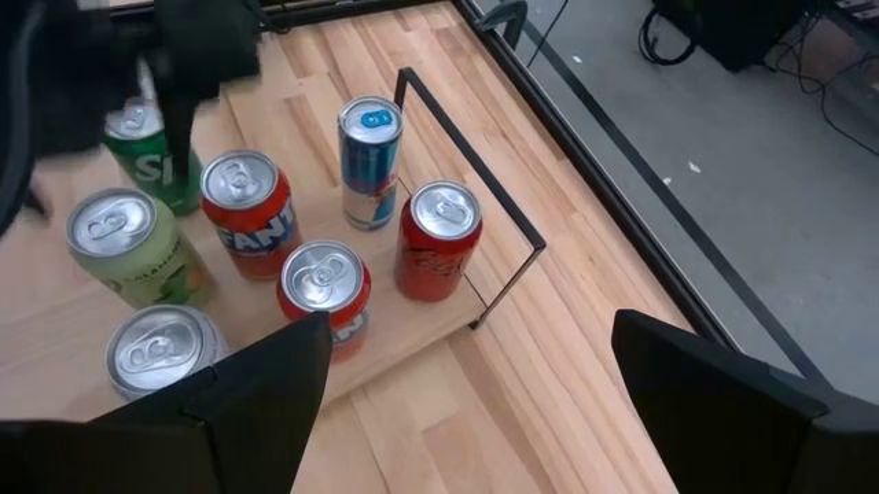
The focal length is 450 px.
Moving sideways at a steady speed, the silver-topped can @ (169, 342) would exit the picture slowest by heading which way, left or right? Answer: right
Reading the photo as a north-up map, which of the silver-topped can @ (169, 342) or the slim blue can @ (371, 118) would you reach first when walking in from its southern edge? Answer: the silver-topped can
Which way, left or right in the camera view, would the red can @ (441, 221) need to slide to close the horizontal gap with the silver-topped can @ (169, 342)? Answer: left
